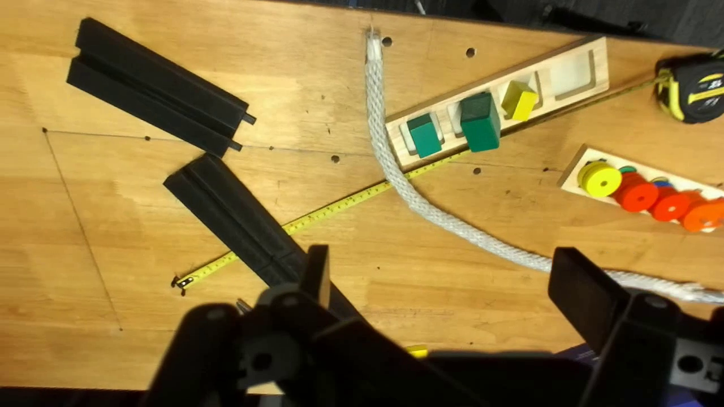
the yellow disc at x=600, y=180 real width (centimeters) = 4.5
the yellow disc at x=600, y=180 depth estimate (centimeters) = 44.9
